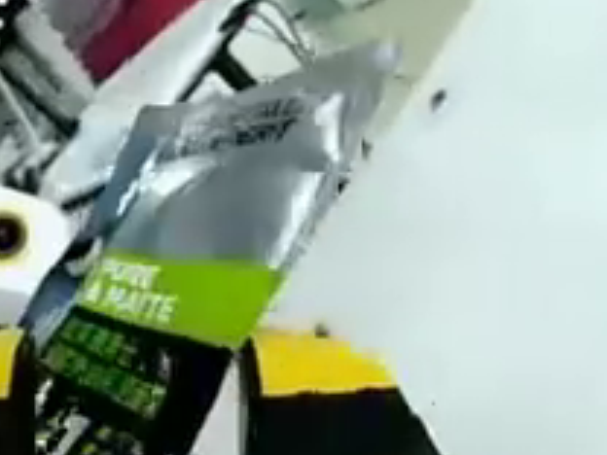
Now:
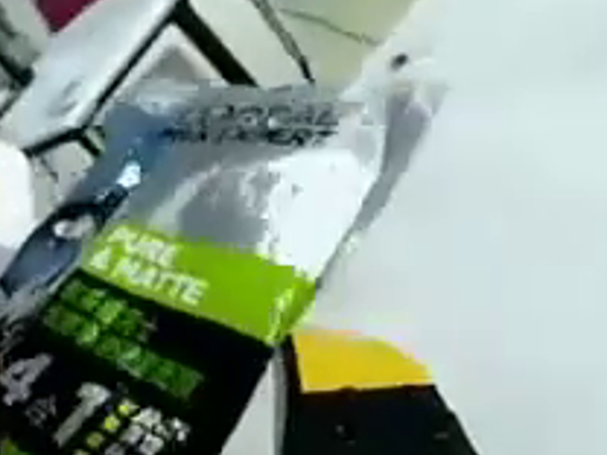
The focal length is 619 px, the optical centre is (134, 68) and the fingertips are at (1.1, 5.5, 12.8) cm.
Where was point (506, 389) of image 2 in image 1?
[520, 418]
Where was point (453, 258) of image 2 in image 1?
[481, 291]
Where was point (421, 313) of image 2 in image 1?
[448, 348]
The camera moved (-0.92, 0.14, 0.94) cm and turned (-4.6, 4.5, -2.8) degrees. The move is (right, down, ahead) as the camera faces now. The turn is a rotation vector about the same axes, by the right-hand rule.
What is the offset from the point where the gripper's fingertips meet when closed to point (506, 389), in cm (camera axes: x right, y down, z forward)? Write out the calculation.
In image 1: (520, 418)
Lens distortion: too large to triangulate
Estimated depth ≈ 20.8 cm
Right of the camera ≈ 16.3 cm
Down from the camera ≈ 14.1 cm
From the fingertips = (right, down, depth) - fingertips = (16.3, 14.1, 20.8) - (1.1, 5.5, 12.8) = (15.2, 8.6, 8.0) cm
Between the fingers? no
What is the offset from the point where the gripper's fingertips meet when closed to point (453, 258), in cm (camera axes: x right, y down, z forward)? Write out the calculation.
In image 1: (481, 291)
Lens distortion: too large to triangulate
Estimated depth ≈ 30.2 cm
Right of the camera ≈ 17.9 cm
Down from the camera ≈ 10.6 cm
From the fingertips = (right, down, depth) - fingertips = (17.9, 10.6, 30.2) - (1.1, 5.5, 12.8) = (16.8, 5.1, 17.4) cm
Between the fingers? no
